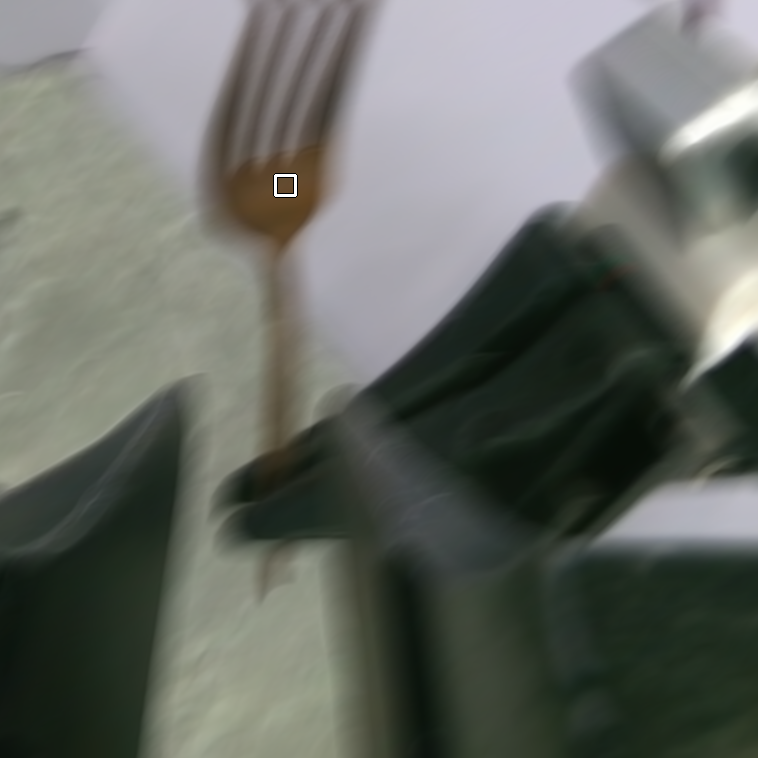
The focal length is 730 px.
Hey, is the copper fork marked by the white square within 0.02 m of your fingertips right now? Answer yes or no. no
